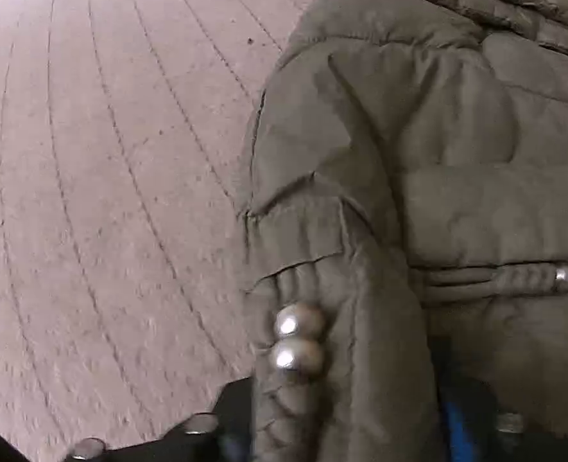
### The surface at (265, 169) from the surface at (121, 76), distance, in millimetres? Return JSON.
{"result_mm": 144}

### The surface at (445, 416) from the surface at (400, 52), distance, in millimetres? Return JSON.
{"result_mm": 145}

### The surface at (514, 49) from the surface at (164, 380), distance, in millimetres? Return JSON.
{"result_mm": 232}

### depth of the surface at (265, 169)
In millimetres, please. Return JSON.
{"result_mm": 127}

### Between the surface at (445, 416) and the surface at (121, 76), which is nearer the lens? Return JSON.
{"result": "surface at (445, 416)"}

### Determine whether the surface at (514, 49) is positioned at a distance of less than 80mm from the camera. Return JSON.
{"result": false}

### At what distance from the camera does the surface at (164, 380) appear, in millimetres? Return JSON.
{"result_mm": 128}

### camera to the surface at (90, 122) distance pls
In millimetres, please. Return JSON.
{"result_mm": 190}

